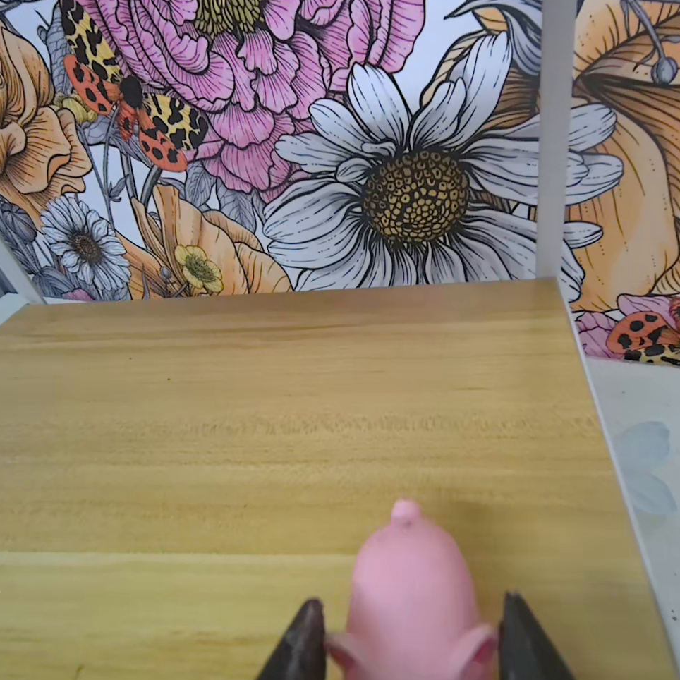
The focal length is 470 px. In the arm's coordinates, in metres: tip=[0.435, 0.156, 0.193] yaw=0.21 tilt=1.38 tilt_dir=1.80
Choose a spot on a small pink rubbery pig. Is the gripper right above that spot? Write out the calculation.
Small pink rubbery pig: at (413, 650)
Going straight down, the gripper lands at: (406, 623)
Gap right in the picture ≈ 0.002 m
Gap up in the picture ≈ -0.008 m
Picture right, in the arm's axes = (cos(yaw), sin(yaw)) = (cos(0.21), sin(0.21)) = (0.978, 0.208)
Picture up, in the arm's axes = (-sin(yaw), cos(yaw)) = (-0.208, 0.978)
Move = gap right × picture right + gap up × picture up = 0.002 × (0.978, 0.208) + (-0.008) × (-0.208, 0.978) = (0.004, -0.007) m
Goal = tip + move = (0.435, 0.156) + (0.004, -0.007) = (0.439, 0.149) m
Length of the move = √(0.004² + (-0.007)²) = 0.008 m
Lined up (within 0.02 m)? 0.008 < 0.02, so yes
